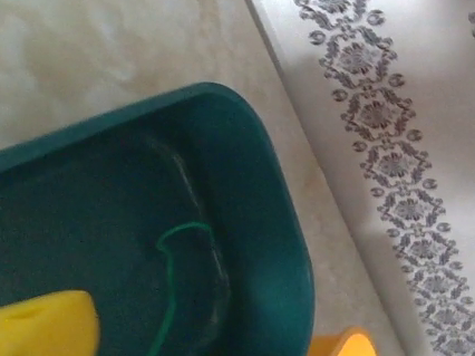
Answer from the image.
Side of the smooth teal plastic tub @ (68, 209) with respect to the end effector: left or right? Left.
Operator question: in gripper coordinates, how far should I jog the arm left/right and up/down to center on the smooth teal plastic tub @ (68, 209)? 10.2 centimeters to the left, 4.0 centimeters down.
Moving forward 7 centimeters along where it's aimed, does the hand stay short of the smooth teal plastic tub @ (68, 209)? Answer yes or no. Yes.
